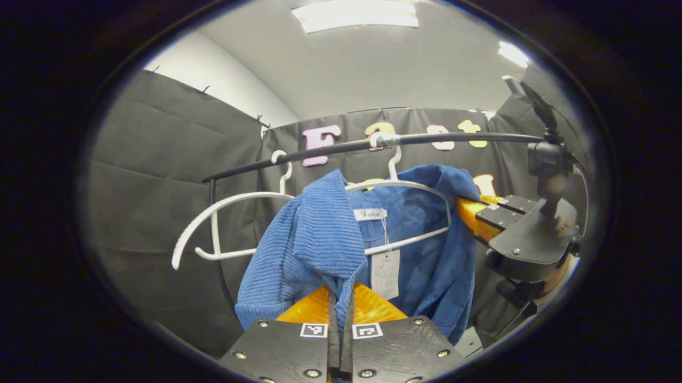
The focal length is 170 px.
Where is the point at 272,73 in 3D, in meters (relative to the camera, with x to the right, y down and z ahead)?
(-0.899, -1.786, 1.555)

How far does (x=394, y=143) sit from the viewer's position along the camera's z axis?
0.246 metres

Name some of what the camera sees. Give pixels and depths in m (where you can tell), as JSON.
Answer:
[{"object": "white hanger", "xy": [395, 182]}, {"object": "white paper tag", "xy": [384, 274]}, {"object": "blue ribbed garment", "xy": [314, 244], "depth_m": 0.113}, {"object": "black rail", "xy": [453, 138], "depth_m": 0.223}]

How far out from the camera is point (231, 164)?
91.4 centimetres

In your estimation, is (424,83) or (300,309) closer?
(300,309)

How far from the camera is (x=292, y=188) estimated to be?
41.06 inches

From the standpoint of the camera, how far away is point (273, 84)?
1.781 meters

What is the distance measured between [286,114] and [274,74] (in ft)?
2.466

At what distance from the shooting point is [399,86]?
1.942 m

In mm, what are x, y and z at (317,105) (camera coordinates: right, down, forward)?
(-361, -1593, 2349)

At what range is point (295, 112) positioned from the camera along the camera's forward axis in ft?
8.167

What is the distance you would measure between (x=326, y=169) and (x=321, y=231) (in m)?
0.941

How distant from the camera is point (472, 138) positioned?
0.709ft

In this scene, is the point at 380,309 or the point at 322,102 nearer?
the point at 380,309

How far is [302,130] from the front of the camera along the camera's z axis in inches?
46.37

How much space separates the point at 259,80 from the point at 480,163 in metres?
2.558

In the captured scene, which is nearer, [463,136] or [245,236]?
[463,136]

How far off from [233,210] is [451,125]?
1508 millimetres
